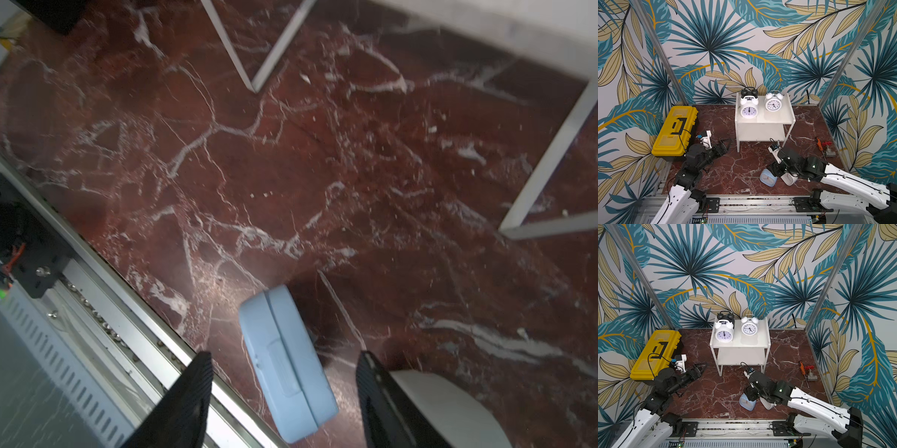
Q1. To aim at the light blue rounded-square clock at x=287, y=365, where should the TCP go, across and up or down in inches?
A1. 0.1 inches right; 2.2 inches down

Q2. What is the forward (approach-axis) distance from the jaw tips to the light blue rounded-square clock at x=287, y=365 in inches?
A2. 1.5 inches

